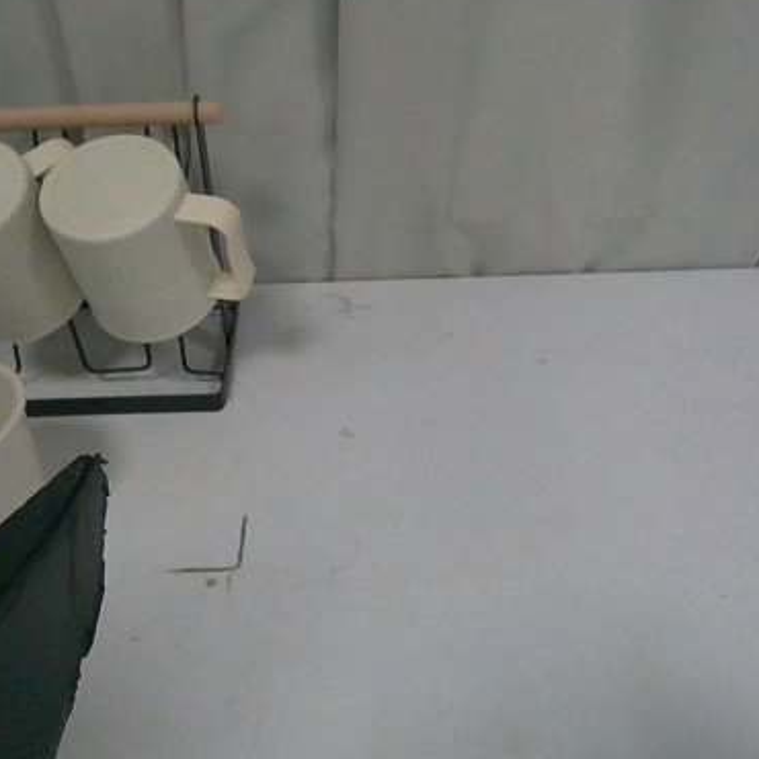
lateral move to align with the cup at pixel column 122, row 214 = 0.118 m left
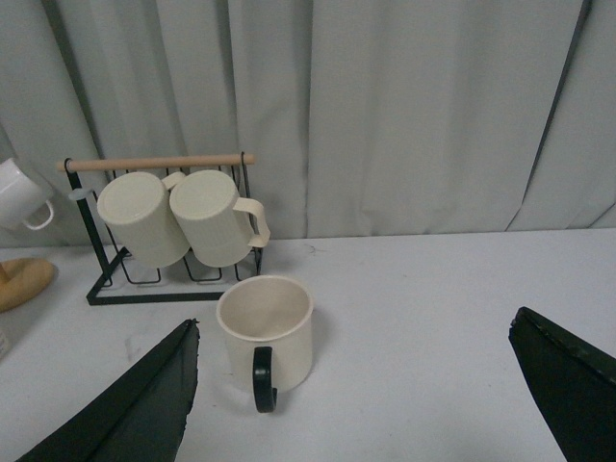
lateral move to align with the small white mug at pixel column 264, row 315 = 0.059 m left
